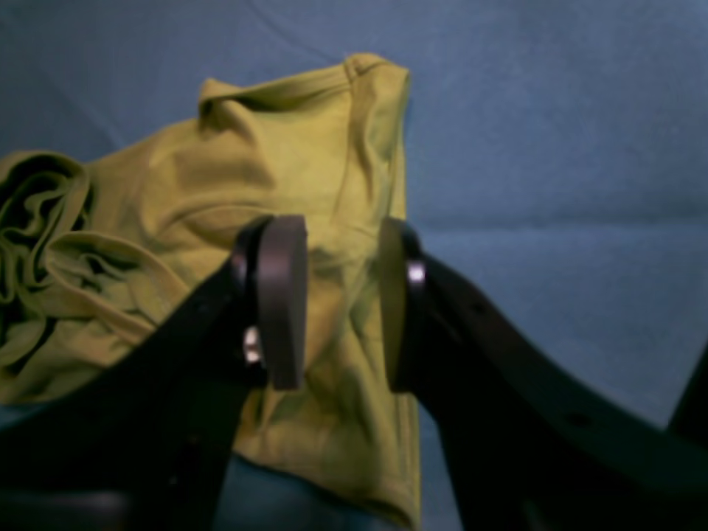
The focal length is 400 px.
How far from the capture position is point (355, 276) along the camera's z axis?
0.509ft

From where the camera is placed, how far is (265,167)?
0.17m

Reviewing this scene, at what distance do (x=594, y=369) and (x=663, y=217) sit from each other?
61mm

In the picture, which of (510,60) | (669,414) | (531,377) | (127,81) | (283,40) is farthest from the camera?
(127,81)

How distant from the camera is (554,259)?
0.16 meters

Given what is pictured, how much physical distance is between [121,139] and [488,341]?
0.953 feet

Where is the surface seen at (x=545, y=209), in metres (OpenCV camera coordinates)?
(0.077, -0.023, 0.167)

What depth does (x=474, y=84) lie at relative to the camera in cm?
18.2

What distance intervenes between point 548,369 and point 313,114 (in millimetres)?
153

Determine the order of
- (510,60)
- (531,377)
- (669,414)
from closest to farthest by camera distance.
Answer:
(531,377) < (669,414) < (510,60)

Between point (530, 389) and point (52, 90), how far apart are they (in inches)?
15.72

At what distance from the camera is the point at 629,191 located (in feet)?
0.51

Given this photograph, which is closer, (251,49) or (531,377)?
(531,377)

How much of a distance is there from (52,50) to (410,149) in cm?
32.4

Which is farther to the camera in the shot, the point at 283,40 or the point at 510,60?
the point at 283,40

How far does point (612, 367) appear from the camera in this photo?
0.503 feet

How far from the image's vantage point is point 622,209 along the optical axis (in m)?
0.16

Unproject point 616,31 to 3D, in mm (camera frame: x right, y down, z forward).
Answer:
(104, -93, 163)

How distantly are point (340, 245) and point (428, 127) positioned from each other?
3.03 inches

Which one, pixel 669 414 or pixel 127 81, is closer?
pixel 669 414

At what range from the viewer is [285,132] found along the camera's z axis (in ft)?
0.58

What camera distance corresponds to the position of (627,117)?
159mm

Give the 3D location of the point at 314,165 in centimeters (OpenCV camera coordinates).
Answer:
(-1.7, -4.3, 17.2)
